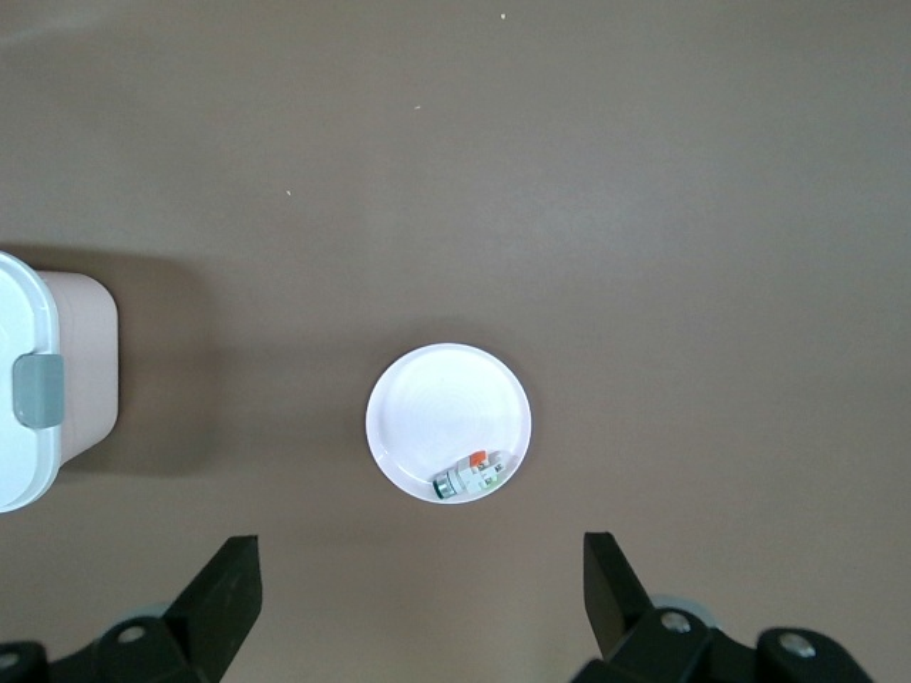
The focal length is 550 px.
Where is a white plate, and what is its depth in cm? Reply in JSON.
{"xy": [447, 401], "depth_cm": 62.7}
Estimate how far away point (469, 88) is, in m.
0.587
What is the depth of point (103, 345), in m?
0.583
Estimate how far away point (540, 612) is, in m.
0.663
